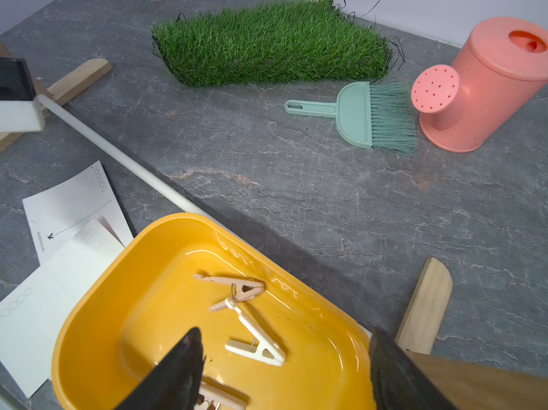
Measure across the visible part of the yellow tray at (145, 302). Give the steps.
Real size: about 23.3 cm
Edges: (67, 318), (353, 320)
Size in pixels = sqrt((353 - 67)^2 + (320 - 318)^2) = 286 px
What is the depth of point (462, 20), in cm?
42.4
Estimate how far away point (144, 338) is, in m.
0.246
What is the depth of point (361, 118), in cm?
35.9
